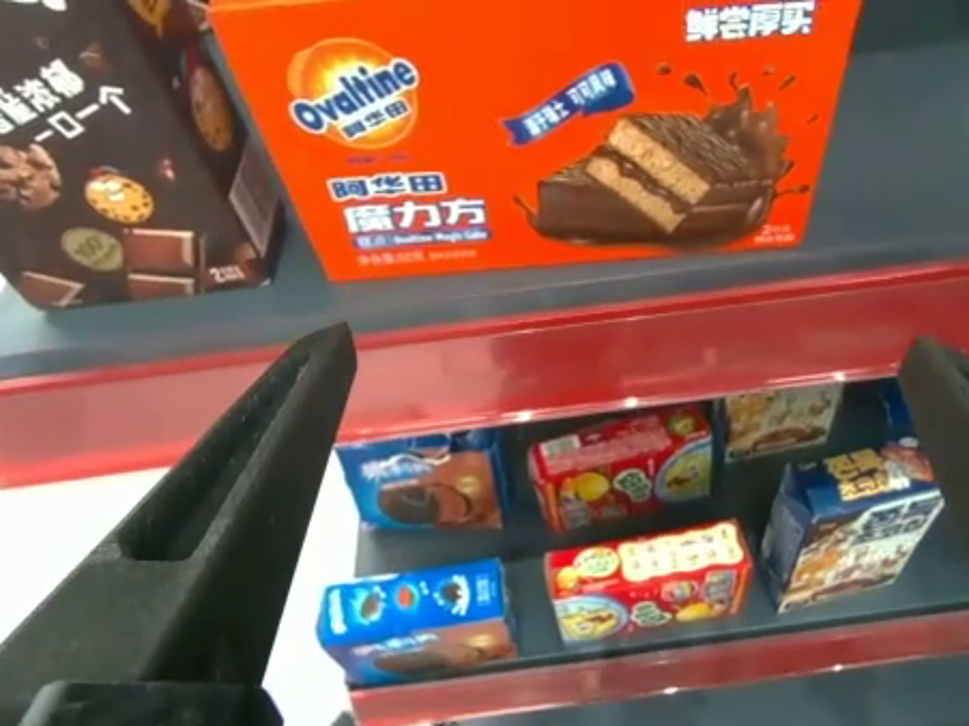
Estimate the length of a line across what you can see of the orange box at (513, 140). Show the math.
Actual span ≈ 18.0 cm
Opposite edges: (265, 140), (823, 140)
Apparent span = 823 − 265 = 558 px
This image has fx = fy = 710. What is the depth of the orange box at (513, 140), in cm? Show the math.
Distance from the camera = focal length × actual span / apparent span = 710 × 18.0 / 558 = 22.9 cm
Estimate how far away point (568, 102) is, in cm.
21.6
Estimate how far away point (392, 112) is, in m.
0.218
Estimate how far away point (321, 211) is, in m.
0.247
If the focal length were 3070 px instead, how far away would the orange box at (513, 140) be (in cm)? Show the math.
Distance from the camera = focal length × actual span / apparent span = 3070 × 18.0 / 558 = 99.0 cm
